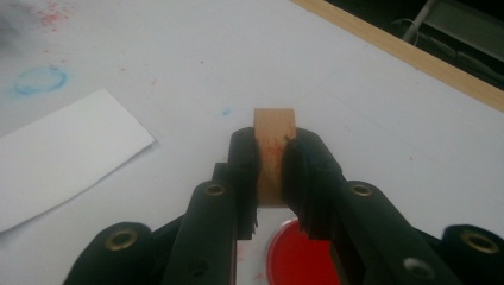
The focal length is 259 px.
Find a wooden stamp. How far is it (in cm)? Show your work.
Position in the image: (273, 134)
Endpoints: (275, 108), (275, 207)
Apparent size = 207 - 108 = 99 px
Physical size ~ 4.2 cm
Depth = focal length * physical size / apparent size = 259 * 4.2 / 99 = 11.0 cm
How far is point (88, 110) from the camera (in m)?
0.27
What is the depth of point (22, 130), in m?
0.24
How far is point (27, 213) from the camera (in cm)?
20.1
